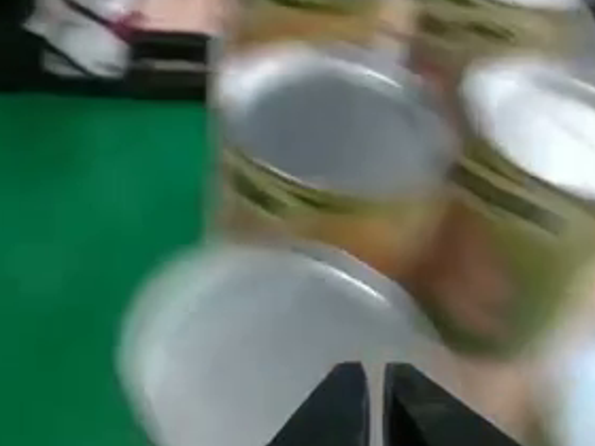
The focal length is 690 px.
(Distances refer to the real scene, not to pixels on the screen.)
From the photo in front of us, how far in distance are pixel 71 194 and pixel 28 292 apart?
8.8cm

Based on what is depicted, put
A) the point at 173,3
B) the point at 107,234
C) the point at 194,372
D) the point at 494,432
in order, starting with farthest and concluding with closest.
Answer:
the point at 173,3, the point at 107,234, the point at 194,372, the point at 494,432

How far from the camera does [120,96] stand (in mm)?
576

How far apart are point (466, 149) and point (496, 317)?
6.4 centimetres

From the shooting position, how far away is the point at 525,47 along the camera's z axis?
28.4 cm

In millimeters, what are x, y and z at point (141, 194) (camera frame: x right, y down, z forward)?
(-113, -20, 511)

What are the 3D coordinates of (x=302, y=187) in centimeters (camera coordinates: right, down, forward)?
(0.2, -0.9, 19.3)

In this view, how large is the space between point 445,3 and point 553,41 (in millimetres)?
50

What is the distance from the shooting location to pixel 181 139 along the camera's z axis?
553 mm

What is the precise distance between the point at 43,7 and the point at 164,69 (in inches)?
3.95

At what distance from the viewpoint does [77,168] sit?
520 millimetres

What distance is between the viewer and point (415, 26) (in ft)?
0.966

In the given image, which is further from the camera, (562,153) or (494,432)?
(562,153)

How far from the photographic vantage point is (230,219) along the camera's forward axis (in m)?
0.225

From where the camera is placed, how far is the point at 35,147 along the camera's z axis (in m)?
0.530

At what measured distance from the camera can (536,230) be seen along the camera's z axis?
219mm

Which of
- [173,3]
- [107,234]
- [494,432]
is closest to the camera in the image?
[494,432]

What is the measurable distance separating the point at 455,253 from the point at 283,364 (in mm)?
117

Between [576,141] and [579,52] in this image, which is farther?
[579,52]

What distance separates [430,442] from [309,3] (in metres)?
0.216

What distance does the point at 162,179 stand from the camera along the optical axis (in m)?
0.523

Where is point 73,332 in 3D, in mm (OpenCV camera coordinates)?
(-139, 68, 429)

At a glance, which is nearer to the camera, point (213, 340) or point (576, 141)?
point (213, 340)
